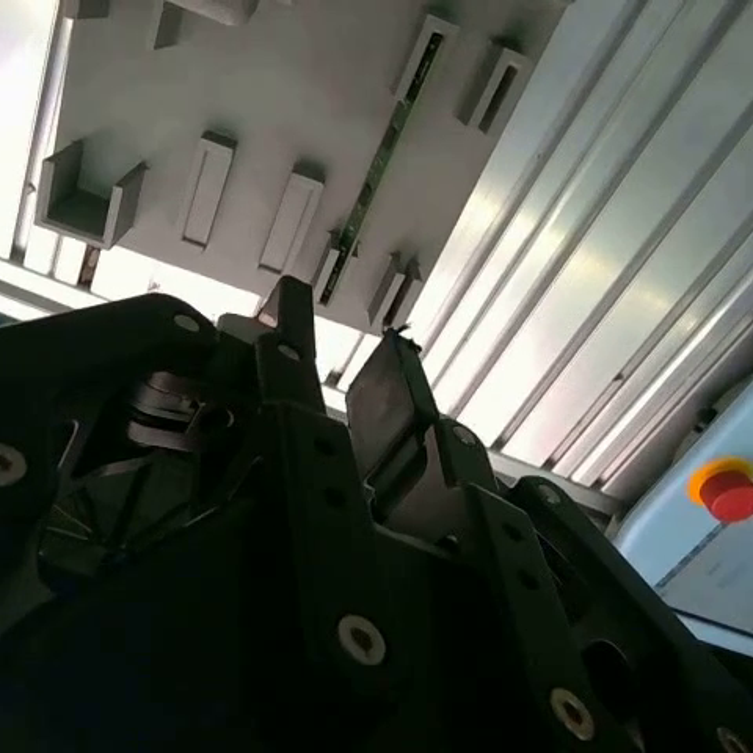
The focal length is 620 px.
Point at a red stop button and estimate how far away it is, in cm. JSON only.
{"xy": [731, 494], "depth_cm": 34.7}
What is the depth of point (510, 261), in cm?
34.4
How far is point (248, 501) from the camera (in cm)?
8.6
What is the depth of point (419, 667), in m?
0.072
